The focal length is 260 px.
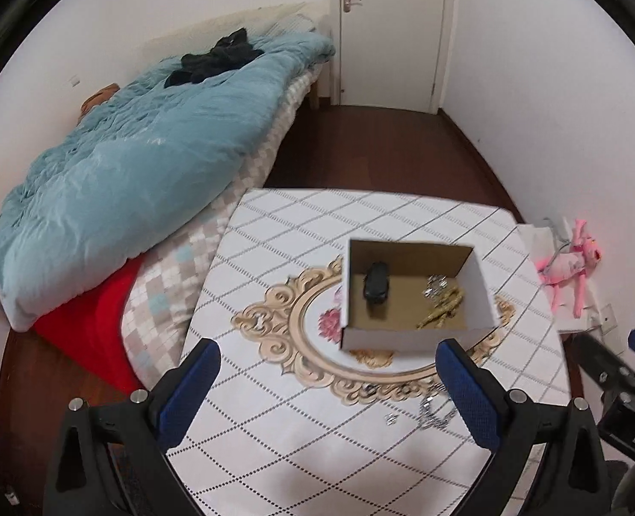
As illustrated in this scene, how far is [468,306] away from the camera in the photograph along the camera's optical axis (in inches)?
12.15

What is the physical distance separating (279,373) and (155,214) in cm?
28.0

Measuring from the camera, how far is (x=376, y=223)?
0.43 m

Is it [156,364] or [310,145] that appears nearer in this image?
[156,364]

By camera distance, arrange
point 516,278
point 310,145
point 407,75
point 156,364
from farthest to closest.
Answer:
point 407,75 → point 310,145 → point 516,278 → point 156,364

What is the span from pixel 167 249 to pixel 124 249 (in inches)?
3.22

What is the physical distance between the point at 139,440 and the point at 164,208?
368mm

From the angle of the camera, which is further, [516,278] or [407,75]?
[407,75]

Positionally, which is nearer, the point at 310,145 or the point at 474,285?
the point at 474,285

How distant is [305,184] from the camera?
4.100ft

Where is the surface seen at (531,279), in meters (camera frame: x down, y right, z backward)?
(0.036, 0.378, -0.350)

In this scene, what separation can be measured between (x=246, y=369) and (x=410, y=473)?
23.2 centimetres

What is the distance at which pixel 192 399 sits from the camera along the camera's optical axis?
7.7cm

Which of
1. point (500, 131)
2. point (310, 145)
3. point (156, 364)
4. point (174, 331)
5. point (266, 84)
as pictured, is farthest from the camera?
point (310, 145)

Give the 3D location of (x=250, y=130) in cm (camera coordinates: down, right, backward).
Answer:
(-26.3, -13.9, -48.6)

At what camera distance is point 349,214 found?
450mm

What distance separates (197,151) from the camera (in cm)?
38.6

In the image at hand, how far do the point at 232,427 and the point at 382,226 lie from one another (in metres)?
0.37

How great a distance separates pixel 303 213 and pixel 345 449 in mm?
367

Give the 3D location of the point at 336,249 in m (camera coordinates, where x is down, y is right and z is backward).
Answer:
(-0.012, 0.029, -0.402)

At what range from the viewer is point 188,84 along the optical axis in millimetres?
978

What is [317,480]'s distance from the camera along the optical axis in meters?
0.21

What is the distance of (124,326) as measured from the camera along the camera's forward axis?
0.28 metres
